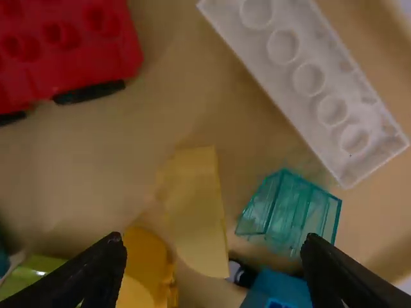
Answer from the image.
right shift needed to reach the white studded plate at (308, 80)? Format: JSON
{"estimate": true}
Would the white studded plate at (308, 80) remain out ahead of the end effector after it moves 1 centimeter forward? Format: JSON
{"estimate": true}
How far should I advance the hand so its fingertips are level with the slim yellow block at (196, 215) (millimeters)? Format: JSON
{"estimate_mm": 5}
